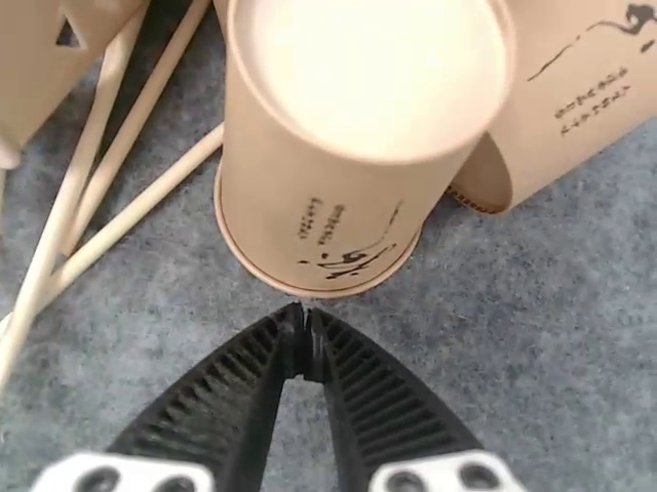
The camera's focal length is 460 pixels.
The spot at pixel (110, 69) lies at roughly 16.1 cm from the camera.
The camera sees the spot at pixel (448, 82) at a depth of 8.6 cm.
The distance from the spot at pixel (626, 420) to the spot at pixel (332, 113) is 15.3 cm.
The spot at pixel (443, 15) appears at a camera distance of 8.9 cm.
A string stretched from the spot at pixel (143, 155) to the spot at pixel (448, 82) would measure 11.6 cm.
